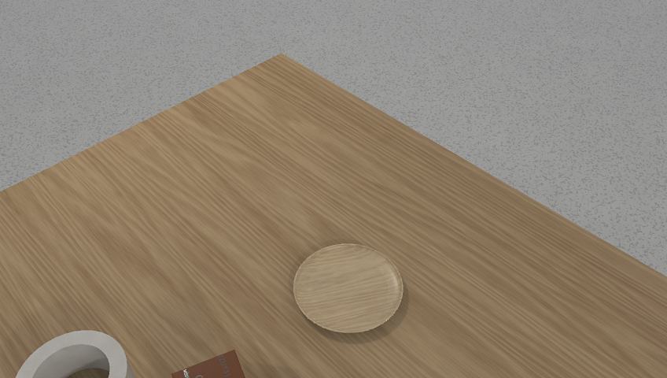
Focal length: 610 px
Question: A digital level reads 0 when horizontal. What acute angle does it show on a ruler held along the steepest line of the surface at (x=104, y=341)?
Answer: 0°

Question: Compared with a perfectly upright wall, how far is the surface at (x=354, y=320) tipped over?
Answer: 87°

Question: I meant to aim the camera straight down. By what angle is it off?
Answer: 46°

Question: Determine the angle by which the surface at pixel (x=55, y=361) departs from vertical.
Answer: 0°

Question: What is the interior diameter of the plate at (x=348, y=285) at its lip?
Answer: 0.13 m

